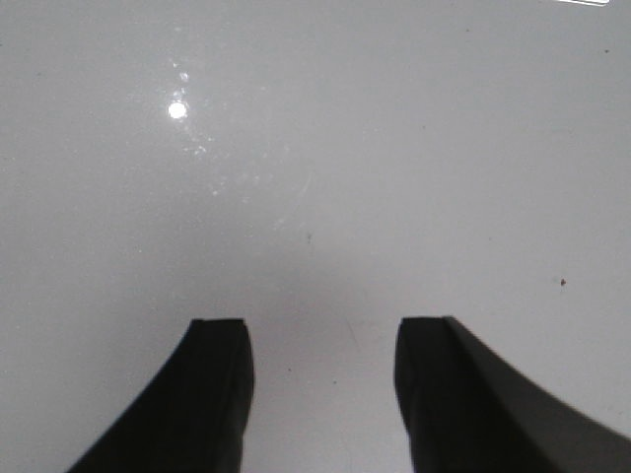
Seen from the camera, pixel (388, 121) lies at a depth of 31.4 centimeters.
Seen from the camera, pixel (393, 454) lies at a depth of 25.2 centimeters.
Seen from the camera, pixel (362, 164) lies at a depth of 30.4 centimeters.
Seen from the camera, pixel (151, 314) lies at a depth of 26.7 centimeters.
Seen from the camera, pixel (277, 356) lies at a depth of 26.4 centimeters.
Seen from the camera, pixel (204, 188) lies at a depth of 29.2 centimeters.
